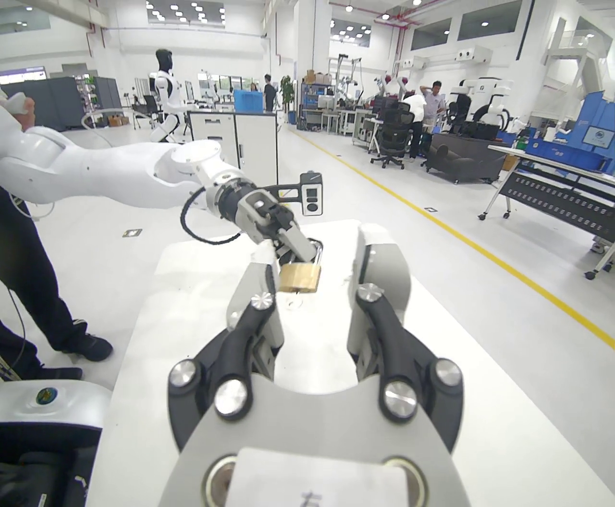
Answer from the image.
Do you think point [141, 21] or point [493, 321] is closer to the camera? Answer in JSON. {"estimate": "point [493, 321]"}
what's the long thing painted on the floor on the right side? It's a yellow line running diagonally across the floor.
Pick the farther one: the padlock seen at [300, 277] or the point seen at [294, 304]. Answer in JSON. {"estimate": "point seen at [294, 304]"}
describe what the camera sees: A gripper's two fingers reach over a white table toward a brass padlock that another white robot arm's gripper is at, with people, robots and workstations in the background.
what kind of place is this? A large robotics lab or workshop
